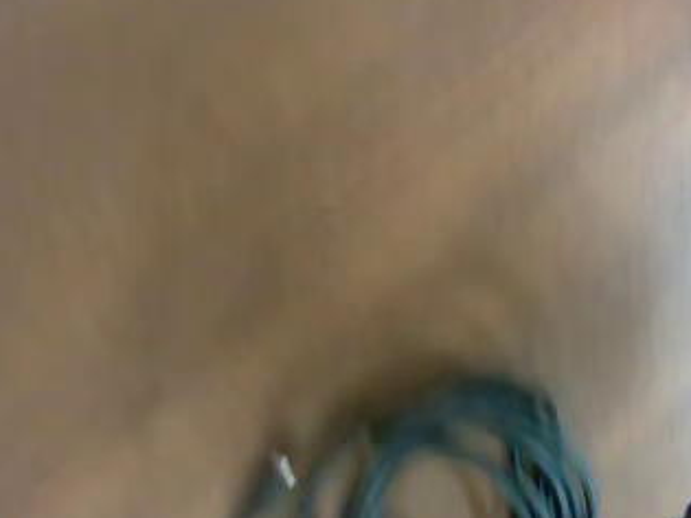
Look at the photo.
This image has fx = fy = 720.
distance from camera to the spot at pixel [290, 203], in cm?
Approx. 36.1 cm.
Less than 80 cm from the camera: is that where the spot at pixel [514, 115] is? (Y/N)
Y.
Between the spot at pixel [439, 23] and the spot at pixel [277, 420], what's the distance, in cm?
Approx. 21.7 cm.
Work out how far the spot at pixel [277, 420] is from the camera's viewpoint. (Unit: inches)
Approx. 13.9 in.
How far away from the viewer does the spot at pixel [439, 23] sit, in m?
Approx. 0.365 m.
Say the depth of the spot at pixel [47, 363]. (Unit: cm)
Approx. 35.9 cm.
